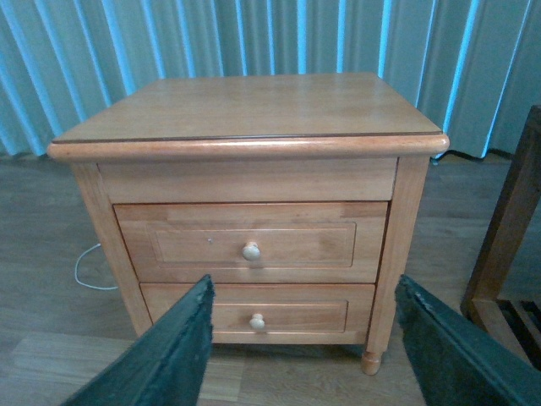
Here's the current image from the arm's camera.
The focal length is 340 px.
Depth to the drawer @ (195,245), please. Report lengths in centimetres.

48.6 centimeters

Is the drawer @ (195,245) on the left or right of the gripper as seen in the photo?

left

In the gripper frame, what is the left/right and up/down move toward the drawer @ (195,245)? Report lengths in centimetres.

11.8 centimeters left; 22.2 centimeters down

